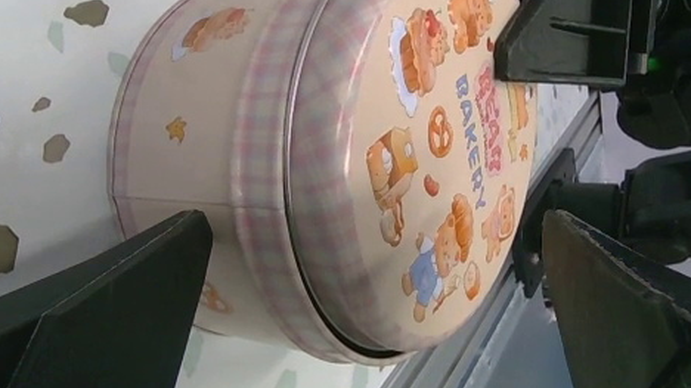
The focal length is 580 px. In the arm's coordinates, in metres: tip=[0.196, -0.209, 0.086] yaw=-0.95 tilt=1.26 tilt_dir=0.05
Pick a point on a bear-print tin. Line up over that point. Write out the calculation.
Bear-print tin: at (263, 136)
Spot straight below the gripper: (373, 222)
Error right in the picture ~ -0.020 m
Error up in the picture ~ 0.022 m
Picture right, in the arm's axes = (cos(yaw), sin(yaw)) = (cos(-0.95), sin(-0.95)) = (0.582, -0.813)
Picture up, in the arm's axes = (-sin(yaw), cos(yaw)) = (0.813, 0.582)
Move = error right * picture right + error up * picture up = -0.020 * (0.582, -0.813) + 0.022 * (0.813, 0.582) = (0.006, 0.029) m
Goal = tip + move = (0.196, -0.209) + (0.006, 0.029) = (0.202, -0.180) m
Distance to move = sqrt(0.006**2 + 0.029**2) = 0.030 m
Already lined up (within 0.02 m)? 0.030 >= 0.02, so no
